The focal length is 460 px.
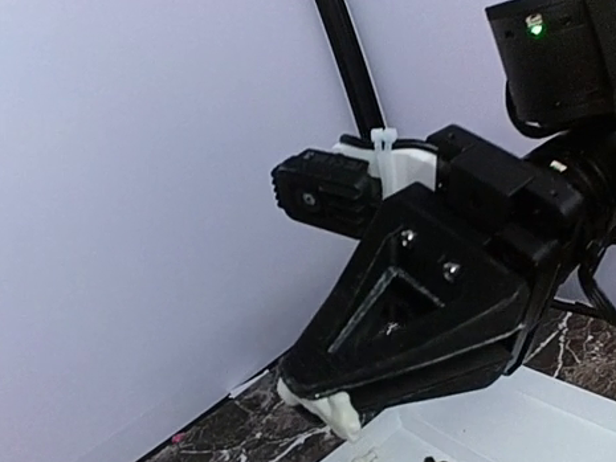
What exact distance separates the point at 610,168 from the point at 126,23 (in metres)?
0.491

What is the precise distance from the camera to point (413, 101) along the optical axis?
62.0 cm

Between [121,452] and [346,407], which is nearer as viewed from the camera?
[346,407]

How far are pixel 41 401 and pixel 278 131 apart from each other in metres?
0.450

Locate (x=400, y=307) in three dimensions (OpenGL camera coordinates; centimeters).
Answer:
(3.7, -3.1, -17.9)

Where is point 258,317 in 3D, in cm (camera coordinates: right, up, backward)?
(-6.6, -11.6, -60.4)

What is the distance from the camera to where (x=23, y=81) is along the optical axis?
0.395 metres

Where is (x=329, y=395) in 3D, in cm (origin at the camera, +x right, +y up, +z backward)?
(0.7, -5.2, -13.9)

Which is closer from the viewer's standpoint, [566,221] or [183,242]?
[566,221]

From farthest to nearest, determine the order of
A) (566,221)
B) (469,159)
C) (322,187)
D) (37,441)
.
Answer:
1. (37,441)
2. (322,187)
3. (469,159)
4. (566,221)

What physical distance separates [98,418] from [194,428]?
0.119 metres

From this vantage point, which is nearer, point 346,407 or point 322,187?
point 346,407

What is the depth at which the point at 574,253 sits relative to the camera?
16.1 cm

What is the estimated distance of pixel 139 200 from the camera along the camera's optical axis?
0.492m

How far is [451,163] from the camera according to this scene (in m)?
0.153

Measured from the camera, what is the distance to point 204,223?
544 mm

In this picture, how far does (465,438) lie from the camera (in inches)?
14.78

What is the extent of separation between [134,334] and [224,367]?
0.136m

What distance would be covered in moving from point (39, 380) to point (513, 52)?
0.525 metres

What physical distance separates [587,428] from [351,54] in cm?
56.4

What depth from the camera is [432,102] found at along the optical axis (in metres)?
0.594

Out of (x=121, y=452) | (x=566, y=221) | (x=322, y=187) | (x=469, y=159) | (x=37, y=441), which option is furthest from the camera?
(x=121, y=452)

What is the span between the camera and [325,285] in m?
0.671
